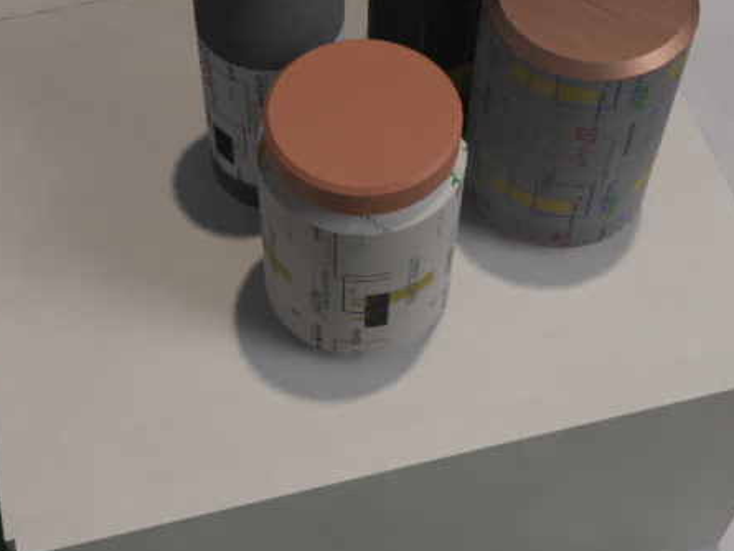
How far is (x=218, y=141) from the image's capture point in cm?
55.0

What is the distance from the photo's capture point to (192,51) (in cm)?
61.6

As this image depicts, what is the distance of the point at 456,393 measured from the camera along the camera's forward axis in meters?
0.530

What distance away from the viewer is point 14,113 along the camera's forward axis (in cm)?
59.6

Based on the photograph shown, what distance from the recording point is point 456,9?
528mm

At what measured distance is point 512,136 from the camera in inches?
20.26

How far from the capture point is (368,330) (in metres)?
0.515

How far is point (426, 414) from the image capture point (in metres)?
0.525

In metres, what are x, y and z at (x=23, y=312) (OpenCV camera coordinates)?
(-0.133, 0.014, 0.544)

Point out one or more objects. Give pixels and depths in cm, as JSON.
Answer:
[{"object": "bottle", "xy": [259, 9], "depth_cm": 48.0}]
